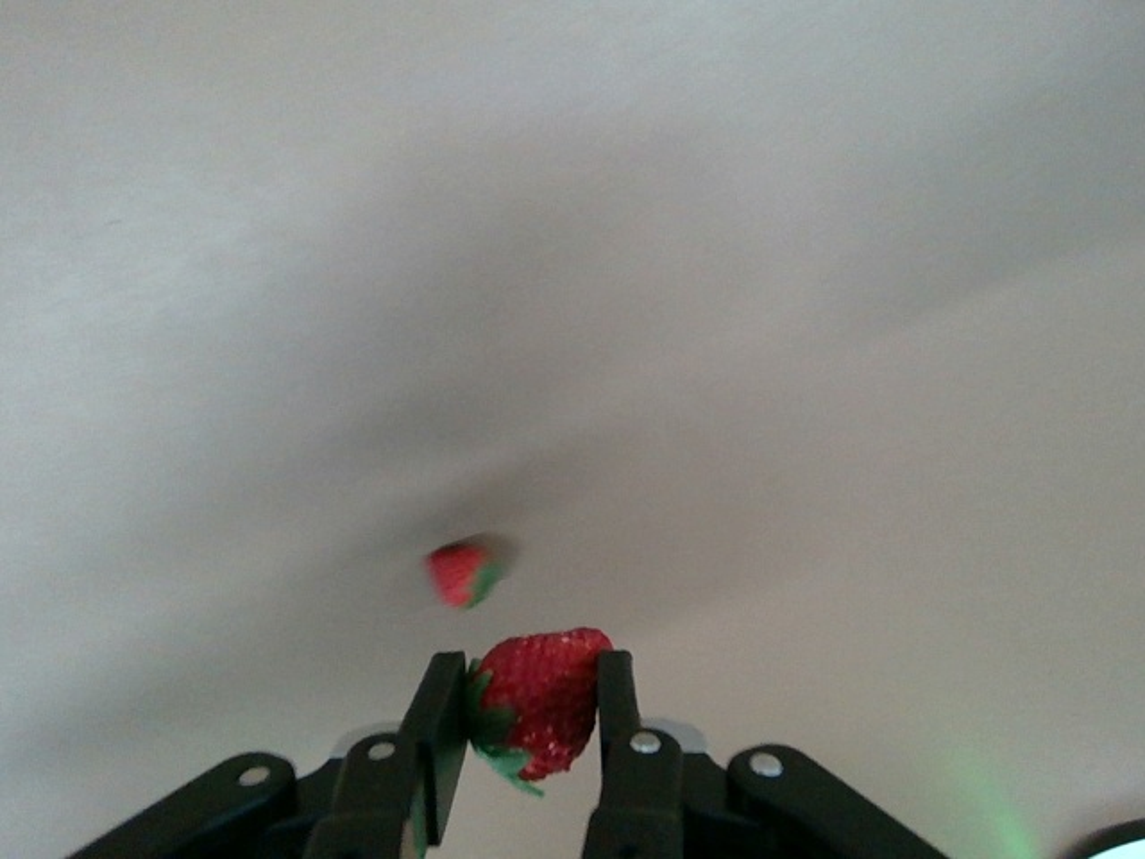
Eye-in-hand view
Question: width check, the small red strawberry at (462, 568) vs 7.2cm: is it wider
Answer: nope

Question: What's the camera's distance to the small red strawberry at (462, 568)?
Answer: Around 35.8cm.

